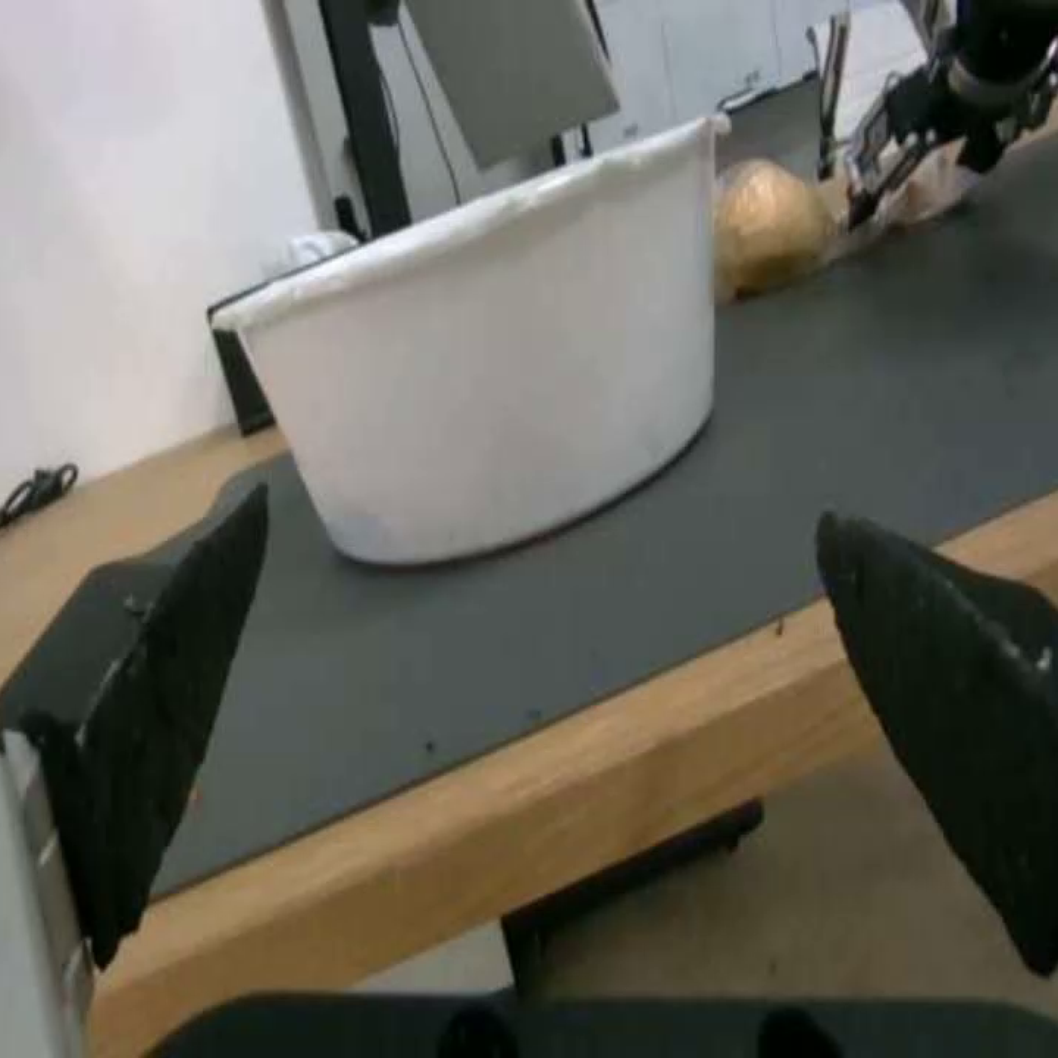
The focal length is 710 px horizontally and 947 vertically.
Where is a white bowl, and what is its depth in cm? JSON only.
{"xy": [482, 372], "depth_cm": 23.7}
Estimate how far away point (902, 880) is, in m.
1.024
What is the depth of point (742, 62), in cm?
283.8
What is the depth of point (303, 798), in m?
0.190
